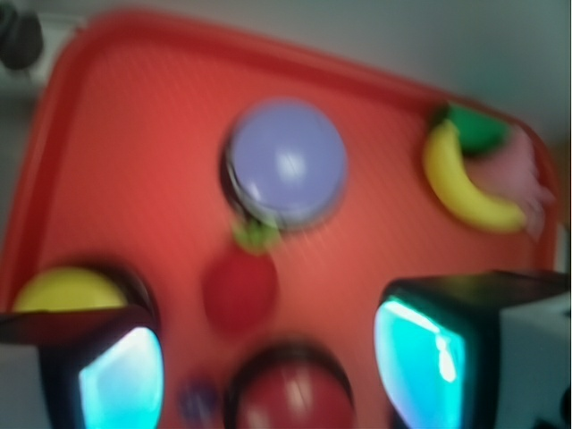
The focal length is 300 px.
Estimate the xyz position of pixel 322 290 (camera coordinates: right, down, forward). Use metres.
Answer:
(0.035, 0.049, 0.203)

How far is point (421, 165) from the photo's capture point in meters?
0.224

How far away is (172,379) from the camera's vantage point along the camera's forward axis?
18.3 centimetres

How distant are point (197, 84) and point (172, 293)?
5.69 inches

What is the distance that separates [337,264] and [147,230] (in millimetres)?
131

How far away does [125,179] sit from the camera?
19.2 centimetres

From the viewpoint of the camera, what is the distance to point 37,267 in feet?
0.584

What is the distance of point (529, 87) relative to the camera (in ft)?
0.630

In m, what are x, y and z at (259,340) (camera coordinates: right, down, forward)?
(-0.008, 0.080, 0.193)

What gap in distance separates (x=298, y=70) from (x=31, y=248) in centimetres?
21.3

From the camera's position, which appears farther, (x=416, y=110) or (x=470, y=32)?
(x=416, y=110)

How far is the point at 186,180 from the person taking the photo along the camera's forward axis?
19.7cm

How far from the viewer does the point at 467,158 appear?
0.662ft

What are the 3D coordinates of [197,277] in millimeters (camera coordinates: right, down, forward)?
(-49, 38, 192)

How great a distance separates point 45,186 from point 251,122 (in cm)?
13.9

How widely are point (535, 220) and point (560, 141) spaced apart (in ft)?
0.233

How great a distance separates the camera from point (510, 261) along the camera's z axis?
0.748ft

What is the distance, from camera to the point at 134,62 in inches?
7.87

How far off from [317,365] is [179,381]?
0.290ft
